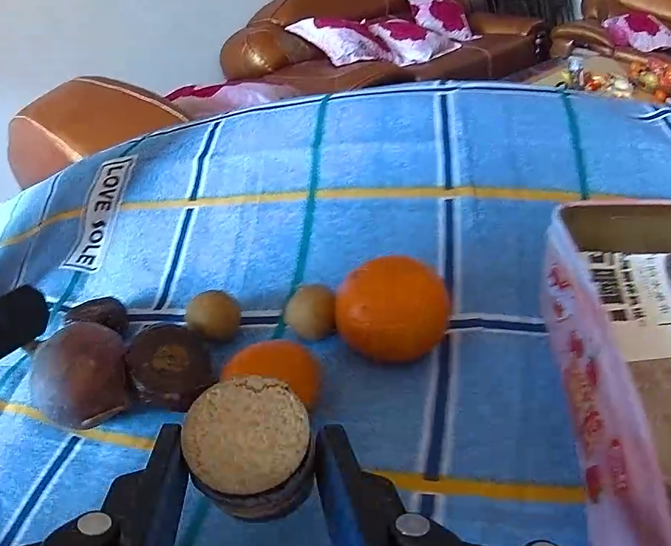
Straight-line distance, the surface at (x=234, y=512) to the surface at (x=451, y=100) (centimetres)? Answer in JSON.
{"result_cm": 25.0}

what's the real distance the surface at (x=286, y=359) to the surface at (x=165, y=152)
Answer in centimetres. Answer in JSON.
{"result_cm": 20.9}

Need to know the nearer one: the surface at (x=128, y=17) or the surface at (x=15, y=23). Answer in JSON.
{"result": "surface at (x=15, y=23)"}

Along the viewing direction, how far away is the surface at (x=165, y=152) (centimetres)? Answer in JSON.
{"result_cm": 30.3}

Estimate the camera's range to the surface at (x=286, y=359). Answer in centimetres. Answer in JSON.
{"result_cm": 16.4}

